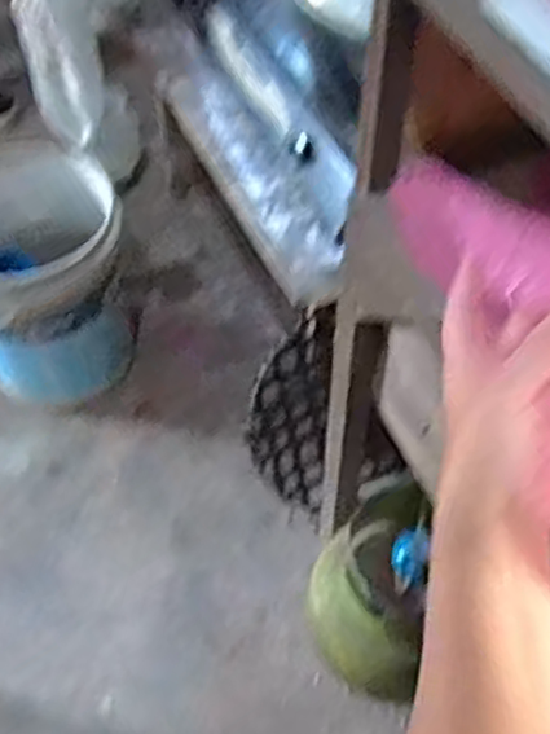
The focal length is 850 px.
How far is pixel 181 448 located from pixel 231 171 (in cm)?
50.2

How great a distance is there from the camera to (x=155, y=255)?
1889 mm

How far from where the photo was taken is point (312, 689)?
1.274m

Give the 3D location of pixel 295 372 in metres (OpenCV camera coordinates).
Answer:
(0.032, 0.009, 1.329)

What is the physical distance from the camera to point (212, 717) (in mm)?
1247

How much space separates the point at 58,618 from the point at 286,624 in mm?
364

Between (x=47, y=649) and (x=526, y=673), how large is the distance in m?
1.107

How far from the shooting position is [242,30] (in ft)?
4.336

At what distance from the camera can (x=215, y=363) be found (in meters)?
1.616

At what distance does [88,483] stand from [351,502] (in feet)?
1.580

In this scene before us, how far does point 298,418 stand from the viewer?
53.60 inches

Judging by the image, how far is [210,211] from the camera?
181.5 centimetres

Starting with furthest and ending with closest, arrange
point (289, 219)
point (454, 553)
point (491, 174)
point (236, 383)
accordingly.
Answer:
point (236, 383)
point (289, 219)
point (491, 174)
point (454, 553)

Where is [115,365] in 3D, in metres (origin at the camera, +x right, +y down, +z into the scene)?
(-0.292, -0.001, 1.563)

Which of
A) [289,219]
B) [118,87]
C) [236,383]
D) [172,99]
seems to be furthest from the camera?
[118,87]

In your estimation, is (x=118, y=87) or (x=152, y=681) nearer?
(x=152, y=681)

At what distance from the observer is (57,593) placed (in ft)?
4.460

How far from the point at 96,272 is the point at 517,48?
942 mm

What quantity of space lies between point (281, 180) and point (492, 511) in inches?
37.47

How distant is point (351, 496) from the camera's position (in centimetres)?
127.9

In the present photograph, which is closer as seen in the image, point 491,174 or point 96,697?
point 491,174

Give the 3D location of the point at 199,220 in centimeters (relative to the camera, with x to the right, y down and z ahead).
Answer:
(-16.0, -30.8, 183.7)
